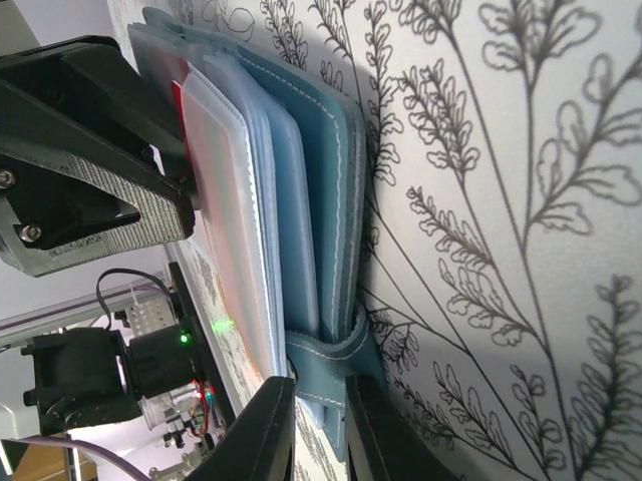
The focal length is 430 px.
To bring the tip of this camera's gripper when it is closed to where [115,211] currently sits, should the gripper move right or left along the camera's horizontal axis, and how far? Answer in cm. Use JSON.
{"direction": "left", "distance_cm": 6.9}

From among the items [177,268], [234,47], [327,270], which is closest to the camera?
[327,270]

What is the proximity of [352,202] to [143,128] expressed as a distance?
0.320 feet

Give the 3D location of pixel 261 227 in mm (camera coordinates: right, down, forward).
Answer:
(-12, -2, 85)

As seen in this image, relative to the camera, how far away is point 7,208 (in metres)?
0.138

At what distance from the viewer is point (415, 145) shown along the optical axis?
6.2 cm

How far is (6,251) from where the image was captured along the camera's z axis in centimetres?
15.1

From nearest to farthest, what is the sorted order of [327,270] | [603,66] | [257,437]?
[603,66]
[257,437]
[327,270]

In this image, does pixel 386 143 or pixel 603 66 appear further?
pixel 386 143

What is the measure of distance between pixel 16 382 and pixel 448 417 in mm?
399

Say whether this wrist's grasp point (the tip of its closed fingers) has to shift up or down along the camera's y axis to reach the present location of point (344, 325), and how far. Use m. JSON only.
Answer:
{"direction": "up", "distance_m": 0.017}

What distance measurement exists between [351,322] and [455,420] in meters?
0.028

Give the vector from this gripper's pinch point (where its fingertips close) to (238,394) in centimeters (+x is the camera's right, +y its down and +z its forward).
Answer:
(-6.5, 8.3, 23.3)

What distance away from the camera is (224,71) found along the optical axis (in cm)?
9.8

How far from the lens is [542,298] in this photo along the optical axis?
0.160 ft

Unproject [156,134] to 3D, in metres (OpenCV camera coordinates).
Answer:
(-0.054, -0.035, 0.141)

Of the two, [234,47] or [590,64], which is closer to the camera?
[590,64]

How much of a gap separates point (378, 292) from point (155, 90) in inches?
4.96

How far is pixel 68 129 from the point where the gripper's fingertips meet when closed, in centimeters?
10.3

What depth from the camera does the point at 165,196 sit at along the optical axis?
4.76 inches

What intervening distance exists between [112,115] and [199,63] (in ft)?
0.167

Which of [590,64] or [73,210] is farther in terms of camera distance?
[73,210]

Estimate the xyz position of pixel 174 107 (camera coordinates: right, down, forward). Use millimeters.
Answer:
(-49, -44, 144)

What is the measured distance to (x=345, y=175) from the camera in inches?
2.89

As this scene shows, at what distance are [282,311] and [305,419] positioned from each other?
0.085 m

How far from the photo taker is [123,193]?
124 mm

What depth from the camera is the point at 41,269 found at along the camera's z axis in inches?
5.86
